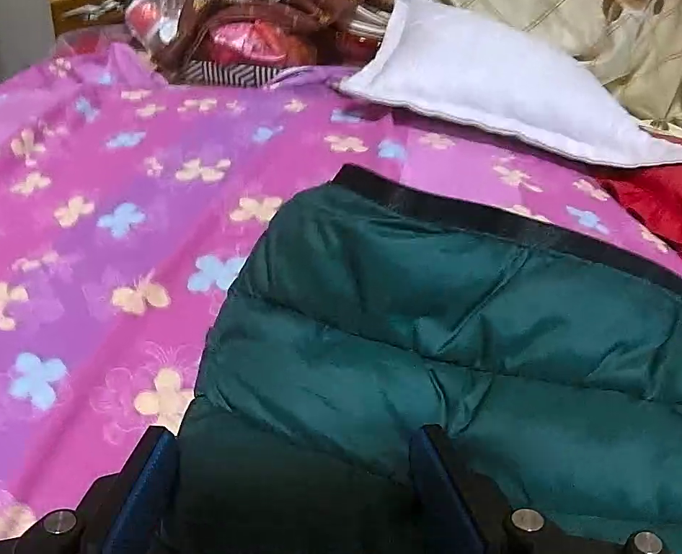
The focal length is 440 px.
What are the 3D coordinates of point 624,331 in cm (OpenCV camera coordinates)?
(8.7, 1.4, 11.5)

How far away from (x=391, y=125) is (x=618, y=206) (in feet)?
0.86

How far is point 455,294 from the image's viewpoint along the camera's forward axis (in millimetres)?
121

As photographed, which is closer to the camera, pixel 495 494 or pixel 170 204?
pixel 495 494

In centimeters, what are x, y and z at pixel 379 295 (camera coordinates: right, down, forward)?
(1.1, 0.5, 12.5)

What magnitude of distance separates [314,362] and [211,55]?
2.161 ft

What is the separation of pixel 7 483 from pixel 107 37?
767 millimetres

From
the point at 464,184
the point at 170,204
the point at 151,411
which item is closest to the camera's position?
the point at 151,411

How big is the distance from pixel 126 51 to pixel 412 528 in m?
0.74

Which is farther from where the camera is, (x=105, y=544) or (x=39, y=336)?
(x=39, y=336)

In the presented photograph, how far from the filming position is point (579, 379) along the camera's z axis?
114mm

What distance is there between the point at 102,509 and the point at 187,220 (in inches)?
10.29

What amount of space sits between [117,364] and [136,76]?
56.6 centimetres

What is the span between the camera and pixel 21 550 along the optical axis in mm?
51

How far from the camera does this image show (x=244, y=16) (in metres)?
0.61

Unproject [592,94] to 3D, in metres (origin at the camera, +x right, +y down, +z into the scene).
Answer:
(0.330, -0.243, 0.476)

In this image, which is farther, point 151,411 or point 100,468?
point 151,411

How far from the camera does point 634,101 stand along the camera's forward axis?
0.69 meters

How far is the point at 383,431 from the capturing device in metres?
0.11

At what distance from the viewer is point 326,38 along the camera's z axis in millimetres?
646

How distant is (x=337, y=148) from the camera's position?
0.41 m

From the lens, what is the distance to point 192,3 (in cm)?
61.5

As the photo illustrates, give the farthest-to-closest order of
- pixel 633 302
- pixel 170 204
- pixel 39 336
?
pixel 170 204
pixel 39 336
pixel 633 302
